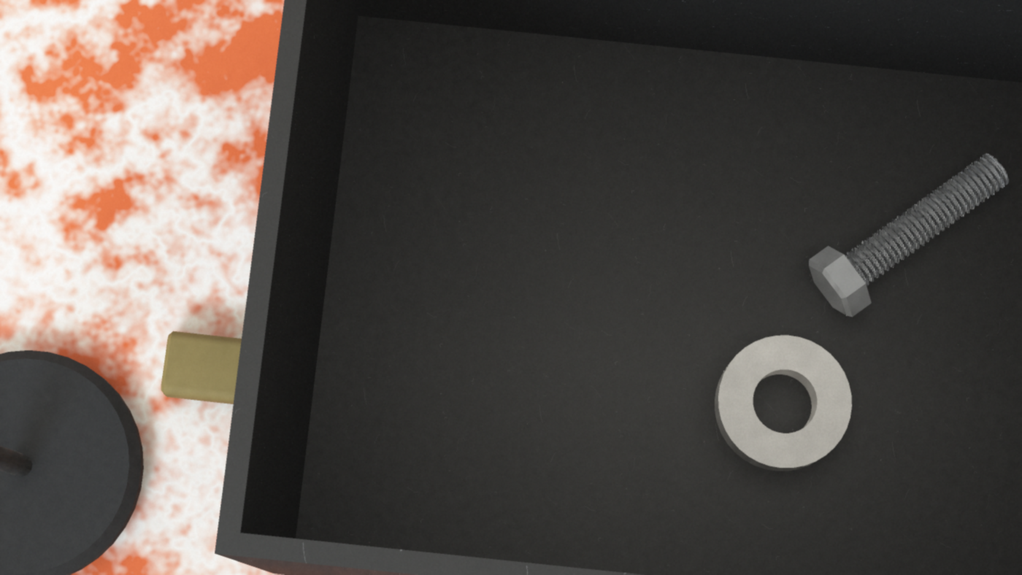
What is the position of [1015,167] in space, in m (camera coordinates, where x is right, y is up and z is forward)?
(0.260, 0.062, 1.088)

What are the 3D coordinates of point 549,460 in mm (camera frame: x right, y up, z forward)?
(19, -87, 1061)

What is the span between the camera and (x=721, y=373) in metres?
1.07

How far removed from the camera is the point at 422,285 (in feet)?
3.53

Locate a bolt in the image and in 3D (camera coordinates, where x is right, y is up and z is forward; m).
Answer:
(903, 236), at (0.197, 0.026, 1.058)

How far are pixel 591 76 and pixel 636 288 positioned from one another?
114mm

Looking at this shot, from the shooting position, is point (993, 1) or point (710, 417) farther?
point (710, 417)

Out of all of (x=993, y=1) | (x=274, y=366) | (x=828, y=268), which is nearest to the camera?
(x=274, y=366)

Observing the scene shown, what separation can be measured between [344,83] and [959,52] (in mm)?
309

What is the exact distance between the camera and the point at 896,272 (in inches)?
42.44

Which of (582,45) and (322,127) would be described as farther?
(582,45)

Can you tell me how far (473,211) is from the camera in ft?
3.55

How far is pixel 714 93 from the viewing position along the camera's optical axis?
1094mm

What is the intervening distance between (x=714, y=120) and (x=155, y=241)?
0.29m

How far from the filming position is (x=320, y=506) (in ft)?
3.47

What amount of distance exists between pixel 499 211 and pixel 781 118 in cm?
15.4

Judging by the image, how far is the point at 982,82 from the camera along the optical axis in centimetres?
109.5

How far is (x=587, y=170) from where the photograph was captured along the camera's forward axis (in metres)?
1.09
